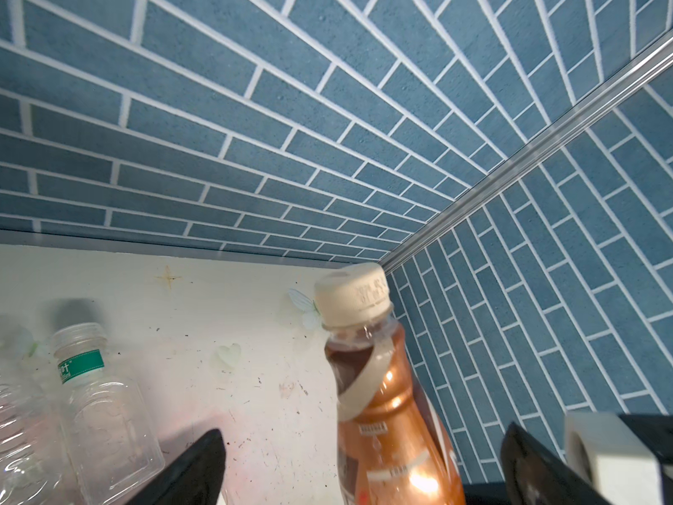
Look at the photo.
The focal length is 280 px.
<question>How far left/right must the TCP travel to sit in line with the brown bottle near (410, 474)? (Unit: meters) Answer in a sentence.</question>
<answer>The arm's lateral step to align the jaws with the brown bottle near (410, 474) is 0.021 m to the right.</answer>
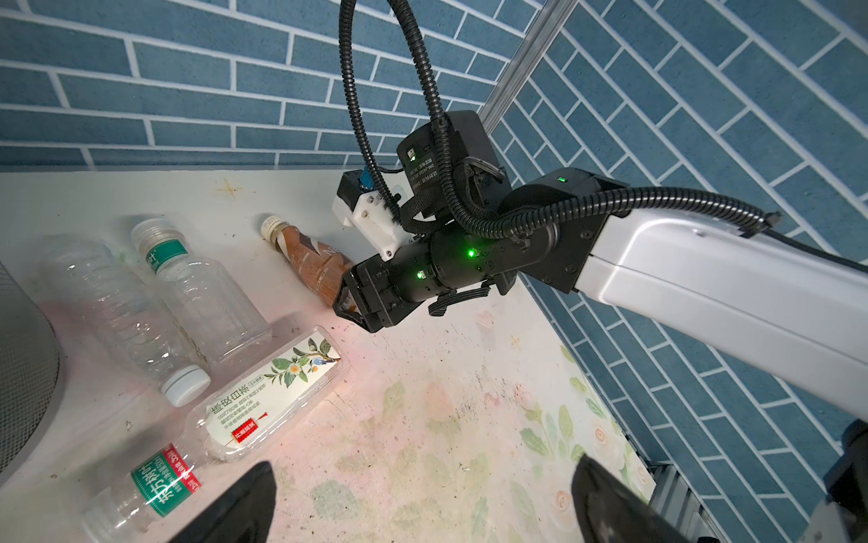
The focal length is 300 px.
<question>How far left/right must the TCP travel to sit in line with the brown bottle near (321, 264)? (Unit: meters) Answer in a sentence.</question>
<answer>The arm's lateral step to align the jaws with the brown bottle near (321, 264) is 0.118 m to the left.</answer>
